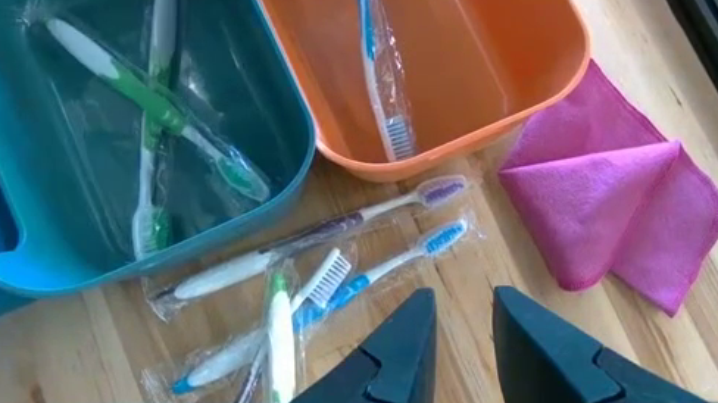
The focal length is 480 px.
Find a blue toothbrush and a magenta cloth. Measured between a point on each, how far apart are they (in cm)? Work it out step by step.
Blue toothbrush: at (437, 241), depth ≈ 27.6 cm
Magenta cloth: at (617, 202), depth ≈ 28.7 cm
Gap across the image ≈ 11.1 cm
Depth gap = 28.7 − 27.6 = 1.1 cm
Straight-line distance = √(gap across the image² + depth gap²) = √(11.1² + 1.1²) = 11.2 cm
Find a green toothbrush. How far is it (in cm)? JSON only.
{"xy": [237, 171], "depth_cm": 23.7}
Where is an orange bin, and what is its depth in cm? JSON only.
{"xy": [490, 31], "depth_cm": 30.1}
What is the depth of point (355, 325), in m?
0.273
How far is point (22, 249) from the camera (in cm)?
20.7
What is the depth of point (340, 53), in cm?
29.7
